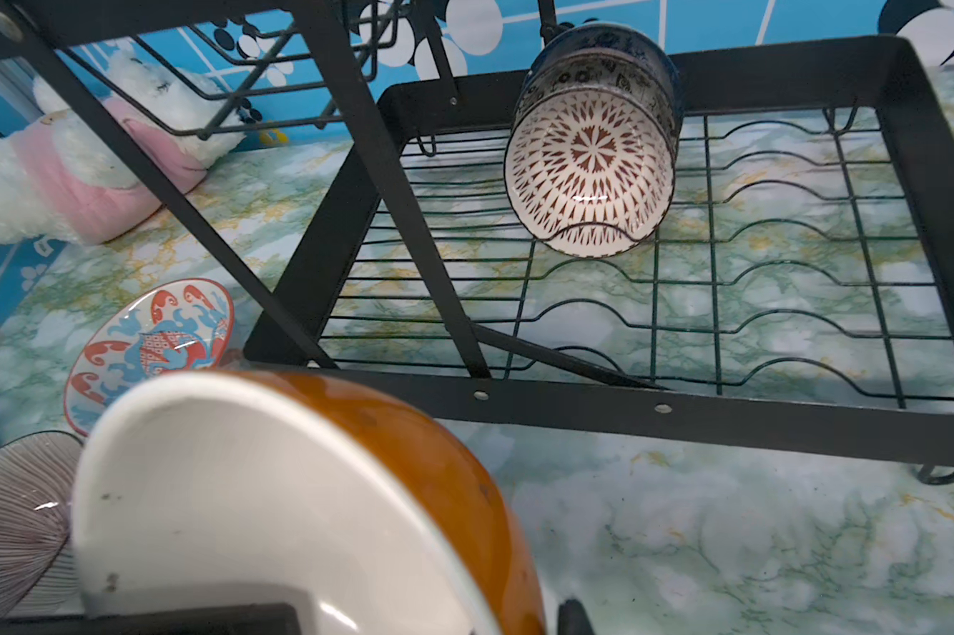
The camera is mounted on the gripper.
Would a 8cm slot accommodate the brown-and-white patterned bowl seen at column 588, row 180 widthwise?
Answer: no
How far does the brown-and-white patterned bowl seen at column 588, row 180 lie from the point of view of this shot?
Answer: 34.2cm
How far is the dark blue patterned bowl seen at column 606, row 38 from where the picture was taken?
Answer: 31.4cm
